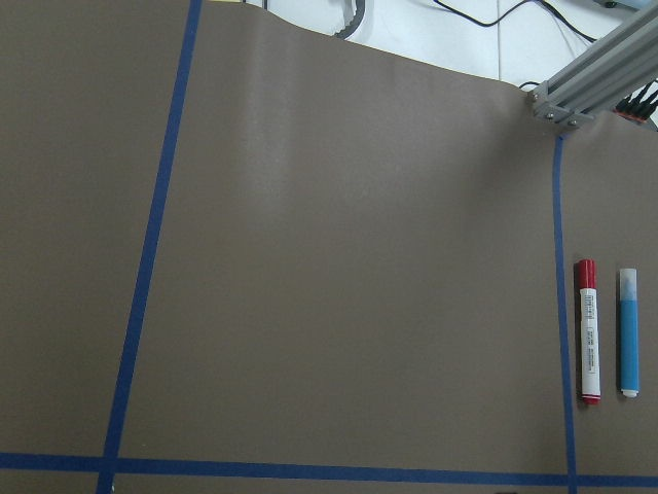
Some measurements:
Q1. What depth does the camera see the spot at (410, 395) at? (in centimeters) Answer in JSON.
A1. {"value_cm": 41.3}

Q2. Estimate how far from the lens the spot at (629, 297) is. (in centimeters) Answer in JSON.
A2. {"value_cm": 50.1}

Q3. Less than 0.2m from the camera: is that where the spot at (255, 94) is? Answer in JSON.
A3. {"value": false}

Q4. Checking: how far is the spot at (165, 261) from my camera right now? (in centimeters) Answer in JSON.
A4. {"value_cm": 37.8}

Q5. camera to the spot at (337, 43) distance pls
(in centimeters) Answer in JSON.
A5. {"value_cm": 47.6}

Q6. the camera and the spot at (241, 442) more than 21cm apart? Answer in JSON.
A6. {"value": true}

